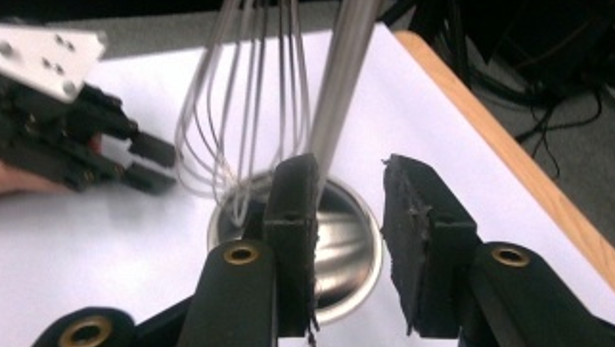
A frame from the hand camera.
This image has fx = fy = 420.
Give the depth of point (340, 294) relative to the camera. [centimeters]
32.5 cm

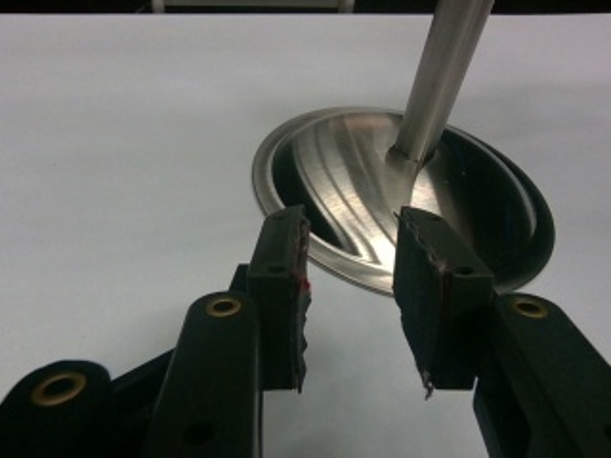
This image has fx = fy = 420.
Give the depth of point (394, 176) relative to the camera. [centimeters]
19.0 cm

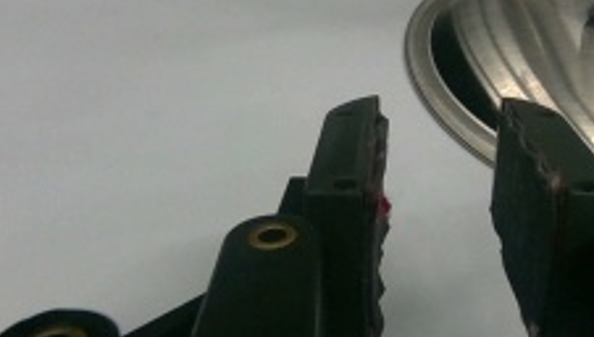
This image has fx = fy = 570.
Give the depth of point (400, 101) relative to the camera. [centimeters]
18.4 cm

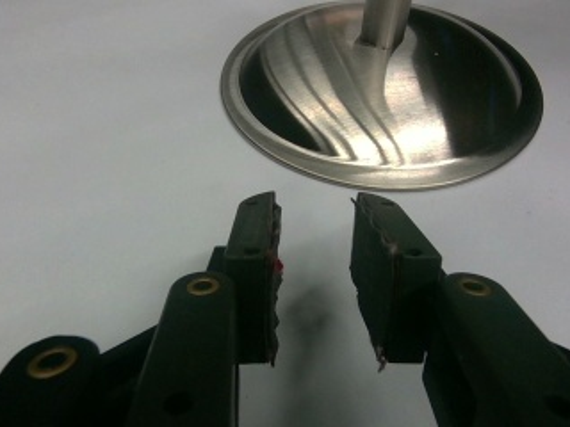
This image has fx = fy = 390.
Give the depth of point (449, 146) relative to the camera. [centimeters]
15.1 cm

